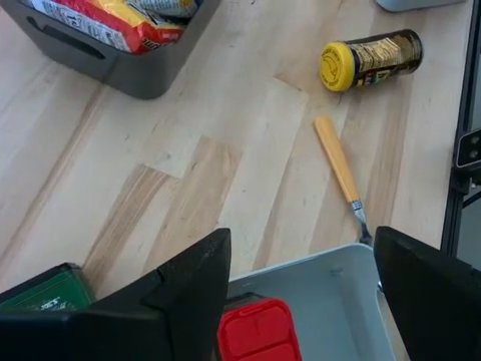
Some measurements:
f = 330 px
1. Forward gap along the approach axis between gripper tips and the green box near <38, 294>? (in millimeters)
83 millimeters
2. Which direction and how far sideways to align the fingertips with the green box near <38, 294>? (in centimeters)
Left by 17.2 centimeters
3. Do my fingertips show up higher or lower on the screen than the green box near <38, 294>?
Higher
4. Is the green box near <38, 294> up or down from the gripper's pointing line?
Down
